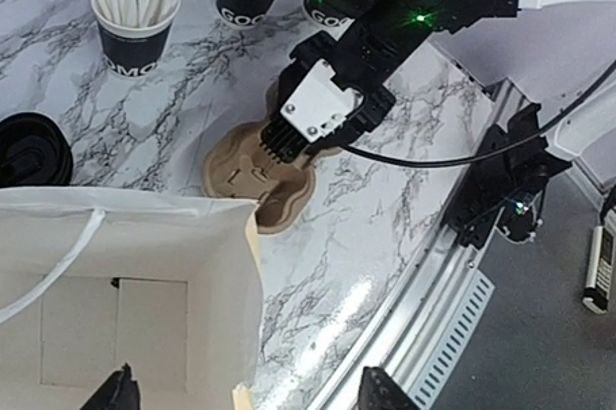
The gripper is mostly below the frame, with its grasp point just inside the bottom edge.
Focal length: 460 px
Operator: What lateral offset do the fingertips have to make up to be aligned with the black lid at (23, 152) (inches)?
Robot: About 8.5 inches to the left.
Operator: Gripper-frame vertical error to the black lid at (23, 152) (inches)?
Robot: Move 3.2 inches down.
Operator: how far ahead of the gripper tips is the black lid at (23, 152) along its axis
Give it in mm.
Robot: 311 millimeters ahead.
